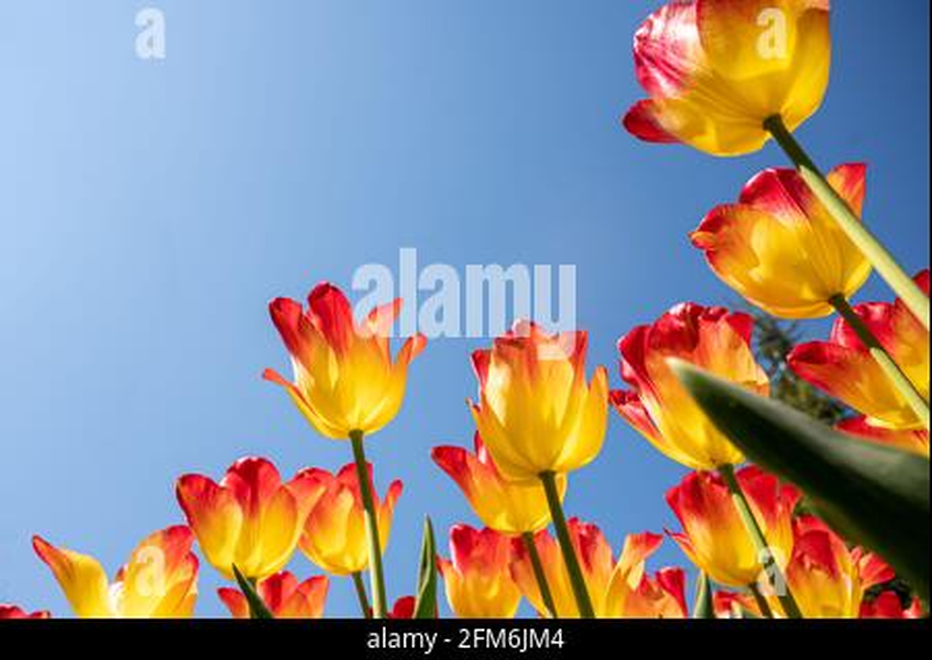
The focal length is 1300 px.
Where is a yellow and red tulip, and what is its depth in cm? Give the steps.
Position in the image: (785, 243)
Opposite edges: (692, 241), (862, 253)
Span in pixels = √((862 - 692)² + (253 - 241)²) = 170 px
Actual span ≈ 7.7 cm
Depth = focal length · actual span / span in pixels = 1300 · 7.7 / 170 = 58.9 cm
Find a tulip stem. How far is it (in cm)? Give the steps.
Position in the image: (369, 526)
Opposite edges: (357, 431), (382, 617)
Span in pixels = √((382 - 357)² + (617 - 431)²) = 188 px
Actual span ≈ 7.9 cm
Depth = focal length · actual span / span in pixels = 1300 · 7.9 / 188 = 54.6 cm
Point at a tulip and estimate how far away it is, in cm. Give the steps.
Position in the image: (541, 416)
Opposite edges: (522, 321), (583, 615)
Span in pixels = √((583 - 522)² + (615 - 321)²) = 300 px
Actual span ≈ 13.2 cm
Depth = focal length · actual span / span in pixels = 1300 · 13.2 / 300 = 57.2 cm
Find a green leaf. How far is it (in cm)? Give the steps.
Position in the image: (427, 576)
Opposite edges: (425, 617), (429, 518)
Span in pixels = √((429 - 425)² + (617 - 518)²) = 99 px
Actual span ≈ 4.3 cm
Depth = focal length · actual span / span in pixels = 1300 · 4.3 / 99 = 56.5 cm
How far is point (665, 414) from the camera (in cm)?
59.4
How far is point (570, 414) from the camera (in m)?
0.57
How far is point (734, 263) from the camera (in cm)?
59.6
